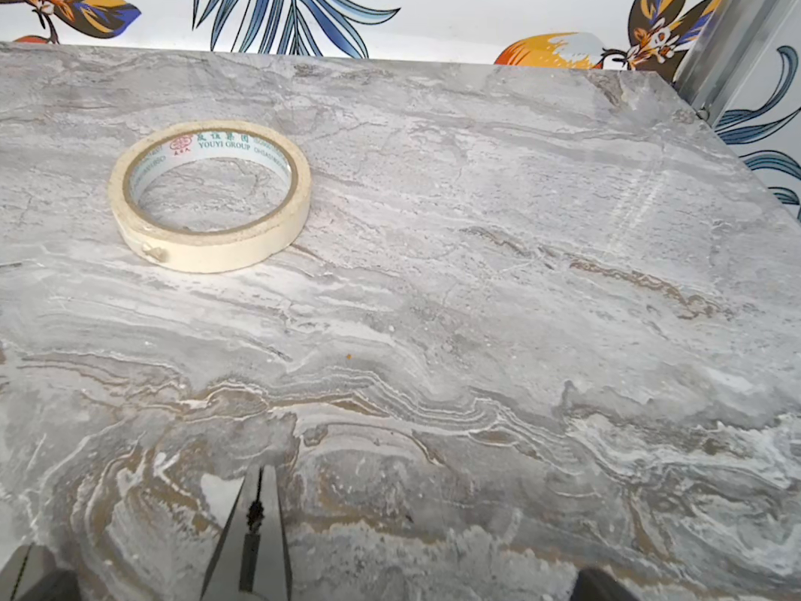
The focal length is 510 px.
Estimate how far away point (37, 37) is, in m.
0.391
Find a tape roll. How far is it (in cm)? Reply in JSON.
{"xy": [227, 250], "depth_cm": 22.0}
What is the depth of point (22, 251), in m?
0.228
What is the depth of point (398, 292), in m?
0.226
